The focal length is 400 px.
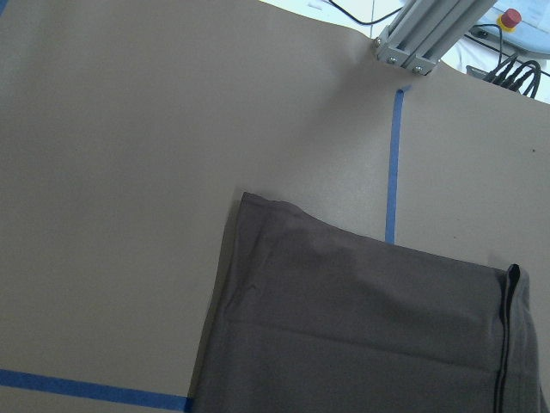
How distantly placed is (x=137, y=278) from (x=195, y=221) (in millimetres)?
66

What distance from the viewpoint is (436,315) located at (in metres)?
0.376

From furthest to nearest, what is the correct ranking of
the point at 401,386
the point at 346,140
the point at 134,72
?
the point at 346,140
the point at 134,72
the point at 401,386

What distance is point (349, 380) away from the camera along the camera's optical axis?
1.099 feet

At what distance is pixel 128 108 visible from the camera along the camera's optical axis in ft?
1.171

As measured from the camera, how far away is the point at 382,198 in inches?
15.73

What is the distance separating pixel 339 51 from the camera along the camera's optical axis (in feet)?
1.447

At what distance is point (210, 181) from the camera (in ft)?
1.169

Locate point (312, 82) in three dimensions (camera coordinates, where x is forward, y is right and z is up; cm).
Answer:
(42.0, 3.9, 13.3)

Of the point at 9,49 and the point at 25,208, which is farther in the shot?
the point at 9,49

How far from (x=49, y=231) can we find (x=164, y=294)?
10.1cm

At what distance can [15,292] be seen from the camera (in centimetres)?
29.0

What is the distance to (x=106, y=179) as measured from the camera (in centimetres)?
33.3

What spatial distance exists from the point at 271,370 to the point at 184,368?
69mm

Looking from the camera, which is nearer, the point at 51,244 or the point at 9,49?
the point at 51,244

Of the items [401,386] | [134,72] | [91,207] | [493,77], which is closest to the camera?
[91,207]

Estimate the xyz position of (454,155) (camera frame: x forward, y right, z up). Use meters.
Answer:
(0.441, 0.197, 0.059)

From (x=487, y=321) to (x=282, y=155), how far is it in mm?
256

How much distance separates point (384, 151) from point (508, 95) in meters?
0.207

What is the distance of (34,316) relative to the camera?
0.289 m

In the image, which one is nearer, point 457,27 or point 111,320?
point 111,320

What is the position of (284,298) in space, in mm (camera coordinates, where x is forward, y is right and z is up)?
(341, 8, -76)

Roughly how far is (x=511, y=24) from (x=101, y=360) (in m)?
0.739
